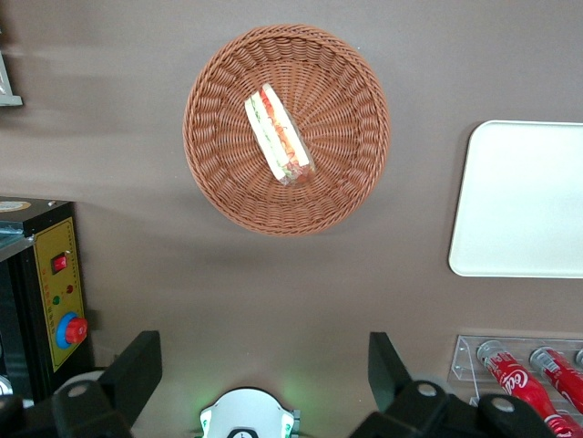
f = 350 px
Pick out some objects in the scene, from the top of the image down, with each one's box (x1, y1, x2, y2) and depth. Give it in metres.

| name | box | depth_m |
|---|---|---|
| round wicker basket | [183, 25, 390, 235] | 0.529 |
| wrapped sandwich | [245, 84, 315, 185] | 0.447 |
| white tray | [449, 120, 583, 278] | 0.598 |
| red soda bottle | [477, 340, 583, 438] | 0.609 |
| red soda bottle | [530, 347, 583, 413] | 0.650 |

